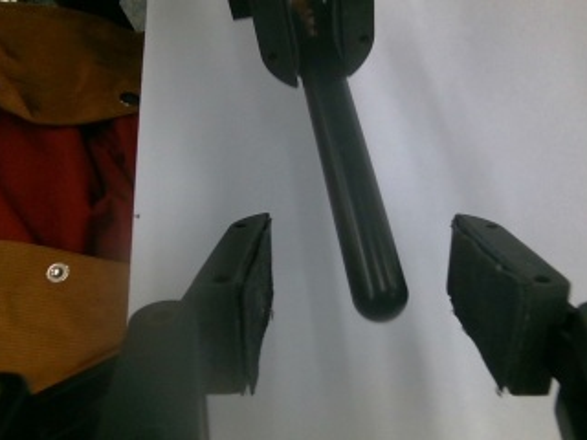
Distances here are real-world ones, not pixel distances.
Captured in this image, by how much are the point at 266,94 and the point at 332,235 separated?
2.98 inches

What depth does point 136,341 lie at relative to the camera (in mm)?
67

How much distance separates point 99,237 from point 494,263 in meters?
0.232

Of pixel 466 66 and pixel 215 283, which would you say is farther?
pixel 466 66

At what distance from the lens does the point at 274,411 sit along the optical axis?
0.528 ft

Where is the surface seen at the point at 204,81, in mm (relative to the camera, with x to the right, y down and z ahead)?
(-43, -68, 200)

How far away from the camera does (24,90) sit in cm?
27.8

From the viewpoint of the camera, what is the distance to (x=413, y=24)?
0.595ft

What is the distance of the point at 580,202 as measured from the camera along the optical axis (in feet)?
0.490

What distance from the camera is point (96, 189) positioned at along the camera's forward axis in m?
0.260

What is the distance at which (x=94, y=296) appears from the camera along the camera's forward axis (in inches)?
8.91

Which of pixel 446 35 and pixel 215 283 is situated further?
pixel 446 35

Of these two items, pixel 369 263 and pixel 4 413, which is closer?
pixel 4 413

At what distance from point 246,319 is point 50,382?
191 mm

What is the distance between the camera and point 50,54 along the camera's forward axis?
0.306m

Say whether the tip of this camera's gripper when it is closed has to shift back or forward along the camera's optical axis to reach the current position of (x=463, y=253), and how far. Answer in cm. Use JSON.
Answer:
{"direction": "back", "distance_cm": 2.6}

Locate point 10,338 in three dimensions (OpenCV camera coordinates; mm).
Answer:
(-144, 60, 214)

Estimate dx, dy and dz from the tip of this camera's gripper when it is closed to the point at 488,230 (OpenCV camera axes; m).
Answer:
(0.025, -0.004, -0.027)

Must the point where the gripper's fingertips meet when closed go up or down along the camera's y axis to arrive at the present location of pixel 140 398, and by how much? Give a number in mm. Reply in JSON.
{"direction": "down", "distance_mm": 18}

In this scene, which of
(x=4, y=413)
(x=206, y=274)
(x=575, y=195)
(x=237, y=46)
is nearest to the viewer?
(x=4, y=413)

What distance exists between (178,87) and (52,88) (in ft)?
0.460

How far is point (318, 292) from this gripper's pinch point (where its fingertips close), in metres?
0.061

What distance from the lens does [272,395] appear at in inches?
6.40

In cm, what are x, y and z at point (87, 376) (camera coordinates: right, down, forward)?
(-3.4, 2.6, 7.0)

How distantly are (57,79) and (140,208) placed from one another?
0.541 feet

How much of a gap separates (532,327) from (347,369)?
103 mm

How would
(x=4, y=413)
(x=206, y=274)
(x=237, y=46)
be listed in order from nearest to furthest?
(x=4, y=413) → (x=206, y=274) → (x=237, y=46)
